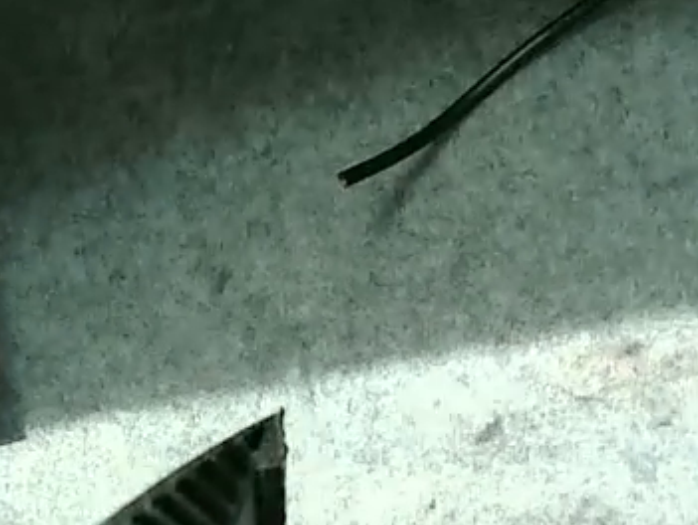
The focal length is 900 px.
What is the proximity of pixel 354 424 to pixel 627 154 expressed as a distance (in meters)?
0.125

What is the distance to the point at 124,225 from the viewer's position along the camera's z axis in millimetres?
325

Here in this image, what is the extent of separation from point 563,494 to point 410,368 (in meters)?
0.062

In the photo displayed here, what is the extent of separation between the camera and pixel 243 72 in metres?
0.330

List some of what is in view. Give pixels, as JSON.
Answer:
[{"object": "matt black cord", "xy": [494, 70]}]

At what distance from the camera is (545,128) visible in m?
0.305

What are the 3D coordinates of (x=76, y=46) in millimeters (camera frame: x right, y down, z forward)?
(-103, -82, 346)

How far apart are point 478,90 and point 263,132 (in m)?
0.076

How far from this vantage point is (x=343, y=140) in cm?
31.7

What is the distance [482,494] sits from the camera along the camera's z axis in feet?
0.921

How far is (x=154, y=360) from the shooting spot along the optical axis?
1.019 ft

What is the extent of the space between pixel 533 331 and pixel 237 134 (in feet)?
0.413

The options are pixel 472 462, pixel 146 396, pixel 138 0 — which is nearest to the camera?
pixel 472 462

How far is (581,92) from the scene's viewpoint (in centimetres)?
30.6

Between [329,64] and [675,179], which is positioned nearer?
[675,179]

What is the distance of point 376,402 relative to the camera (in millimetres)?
293

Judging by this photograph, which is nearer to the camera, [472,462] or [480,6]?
[472,462]

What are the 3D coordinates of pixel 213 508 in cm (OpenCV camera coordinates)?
(-1.6, 3.0, 10.6)
